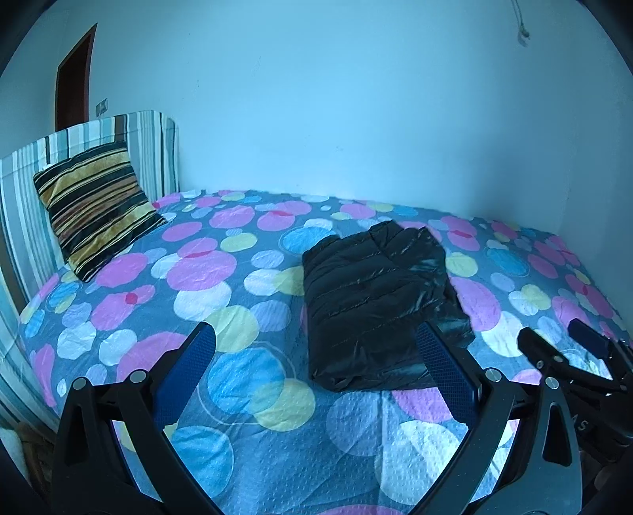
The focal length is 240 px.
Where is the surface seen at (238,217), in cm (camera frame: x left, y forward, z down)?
(25.6, 76.2, -12.5)

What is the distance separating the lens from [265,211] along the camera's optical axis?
796 millimetres

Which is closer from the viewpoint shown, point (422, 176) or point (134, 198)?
point (134, 198)

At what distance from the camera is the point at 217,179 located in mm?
1001

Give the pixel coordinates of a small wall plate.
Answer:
[103,107]

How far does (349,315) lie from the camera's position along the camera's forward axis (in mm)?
271

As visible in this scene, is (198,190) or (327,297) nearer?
(327,297)

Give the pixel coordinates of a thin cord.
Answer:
(522, 30)

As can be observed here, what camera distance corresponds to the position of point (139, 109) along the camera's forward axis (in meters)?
0.863

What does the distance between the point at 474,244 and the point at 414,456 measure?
0.639 metres

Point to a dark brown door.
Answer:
(72, 78)

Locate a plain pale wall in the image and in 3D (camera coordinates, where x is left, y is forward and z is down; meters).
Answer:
(337,110), at (-0.071, 0.770, -0.523)

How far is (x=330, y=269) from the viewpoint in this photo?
0.382m

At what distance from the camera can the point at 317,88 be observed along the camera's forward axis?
2.424 feet

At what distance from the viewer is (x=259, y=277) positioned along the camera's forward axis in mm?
500

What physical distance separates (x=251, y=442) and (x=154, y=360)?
199 mm

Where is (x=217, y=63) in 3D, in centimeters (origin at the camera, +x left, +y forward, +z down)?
(41.7, 72.4, -80.2)

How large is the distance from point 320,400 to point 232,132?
3.245 feet

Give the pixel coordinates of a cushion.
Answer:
(95, 205)

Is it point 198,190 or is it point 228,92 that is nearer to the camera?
point 228,92

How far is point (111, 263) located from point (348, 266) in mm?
657

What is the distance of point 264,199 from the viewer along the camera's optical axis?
90.1 cm

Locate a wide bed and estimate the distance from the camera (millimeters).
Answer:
(244, 447), 201 millimeters
